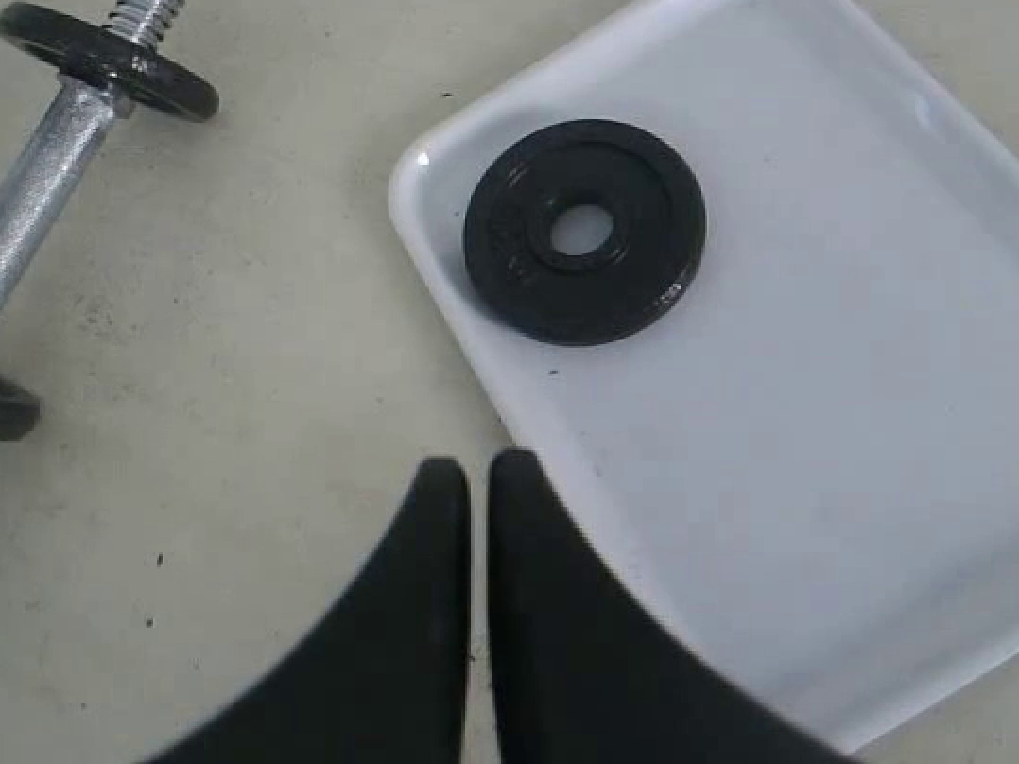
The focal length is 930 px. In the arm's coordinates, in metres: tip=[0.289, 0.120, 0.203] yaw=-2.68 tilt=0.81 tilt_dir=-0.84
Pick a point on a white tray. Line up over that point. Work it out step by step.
White tray: at (823, 466)
Going straight down, the gripper lands at: (629, 624)
Error right in the image ≈ 0.065 m
Error up in the image ≈ 0.048 m
Image right, in the arm's axes = (cos(yaw), sin(yaw)) = (cos(-2.68), sin(-2.68)) = (-0.895, -0.445)
Image up, in the arm's axes = (-sin(yaw), cos(yaw)) = (0.445, -0.895)
Move = error right · image right + error up · image up = 0.065 · (-0.895, -0.445) + 0.048 · (0.445, -0.895) = (-0.037, -0.072) m
Target = tip + move = (0.289, 0.120) + (-0.037, -0.072) = (0.252, 0.048) m
Length of the move = √((-0.037)² + (-0.072)²) = 0.081 m
Lined up to begin with (within 0.02 m)? 0.081 ≥ 0.02, so no
